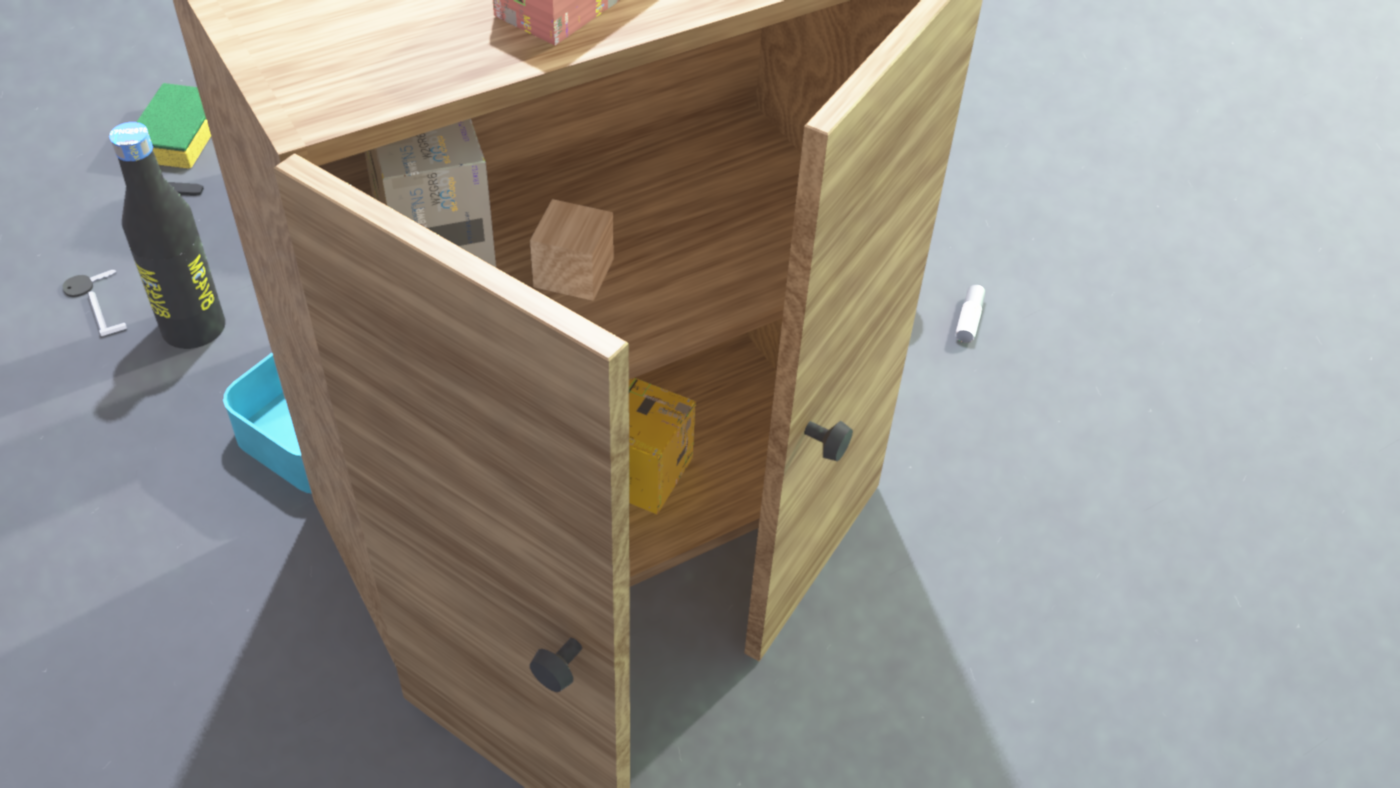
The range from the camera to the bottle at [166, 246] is 123 cm.
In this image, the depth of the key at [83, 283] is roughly 138 cm.
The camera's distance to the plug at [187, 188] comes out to 147 cm.
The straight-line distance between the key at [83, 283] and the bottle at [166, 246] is 20 cm.
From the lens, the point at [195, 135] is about 150 cm away.
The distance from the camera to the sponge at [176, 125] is 150 cm.
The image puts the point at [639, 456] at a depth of 115 cm.
